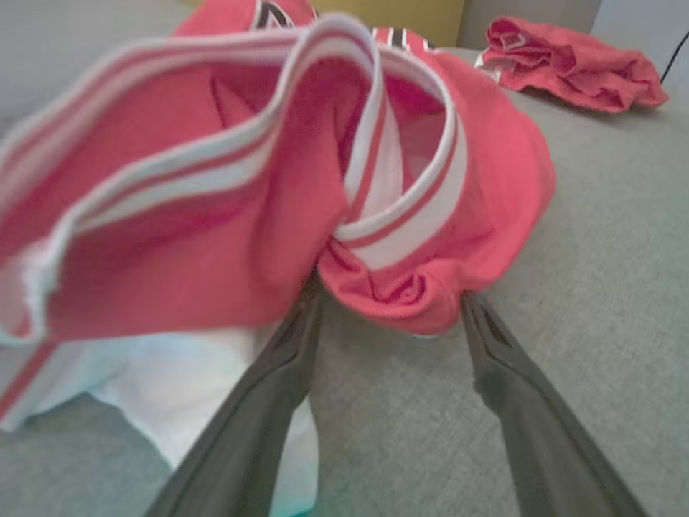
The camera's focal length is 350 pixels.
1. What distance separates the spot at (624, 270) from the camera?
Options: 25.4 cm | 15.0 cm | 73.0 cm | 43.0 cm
15.0 cm
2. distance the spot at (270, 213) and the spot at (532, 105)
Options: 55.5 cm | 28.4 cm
28.4 cm
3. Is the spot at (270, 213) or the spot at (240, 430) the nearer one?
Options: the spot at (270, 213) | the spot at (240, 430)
the spot at (240, 430)
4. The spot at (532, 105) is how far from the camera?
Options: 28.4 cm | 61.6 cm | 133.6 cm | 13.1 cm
28.4 cm
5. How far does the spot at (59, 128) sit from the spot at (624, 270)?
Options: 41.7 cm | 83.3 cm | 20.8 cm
20.8 cm
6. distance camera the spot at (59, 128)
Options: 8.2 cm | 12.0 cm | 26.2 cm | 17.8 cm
8.2 cm
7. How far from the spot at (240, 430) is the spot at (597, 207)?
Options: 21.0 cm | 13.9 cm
21.0 cm
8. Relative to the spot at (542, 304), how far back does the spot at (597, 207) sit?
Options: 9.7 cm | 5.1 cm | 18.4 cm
5.1 cm
